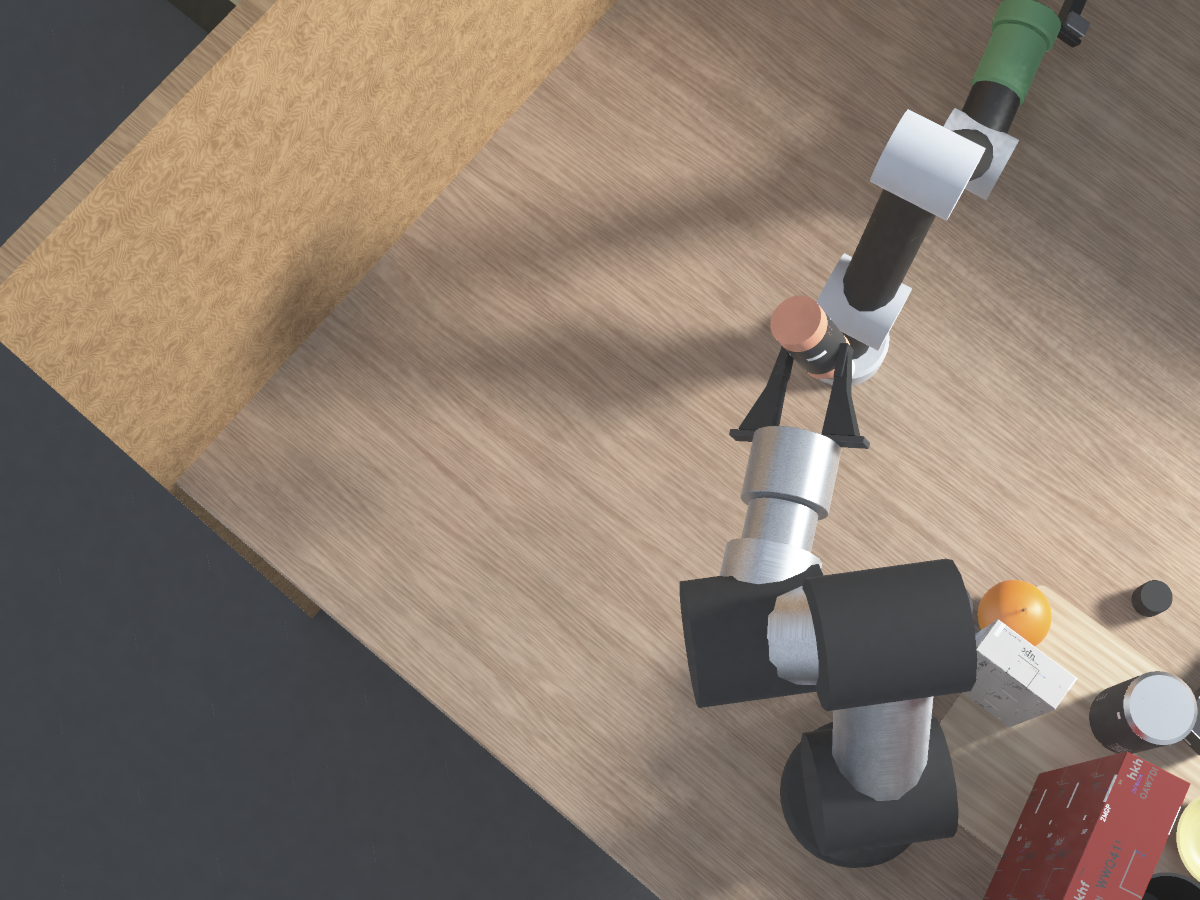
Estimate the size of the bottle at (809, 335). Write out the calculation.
Actual span ≈ 7.2 cm
Opposite edges: (780, 303), (835, 364)
Span in the image = sqrt((835 - 780)^2 + (364 - 303)^2) = 82 px
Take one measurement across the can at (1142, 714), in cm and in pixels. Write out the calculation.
Actual span ≈ 6.4 cm
Opposite edges: (1134, 678), (1151, 748)
Span in the image = sqrt((1151 - 1134)^2 + (748 - 678)^2) = 72 px
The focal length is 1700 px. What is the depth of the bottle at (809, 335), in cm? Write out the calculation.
Distance from the camera = focal length * actual span / span in the image = 1700 * 7.2 / 82 = 149.3 cm
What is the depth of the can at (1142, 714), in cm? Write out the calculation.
Distance from the camera = focal length * actual span / span in the image = 1700 * 6.4 / 72 = 151.1 cm
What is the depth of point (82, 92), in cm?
274.0
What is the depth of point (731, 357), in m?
1.73
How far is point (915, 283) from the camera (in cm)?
175.1
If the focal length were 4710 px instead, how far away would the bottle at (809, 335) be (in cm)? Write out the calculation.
Distance from the camera = focal length * actual span / span in the image = 4710 * 7.2 / 82 = 413.6 cm
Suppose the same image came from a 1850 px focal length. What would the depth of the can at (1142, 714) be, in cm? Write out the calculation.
Distance from the camera = focal length * actual span / span in the image = 1850 * 6.4 / 72 = 164.4 cm
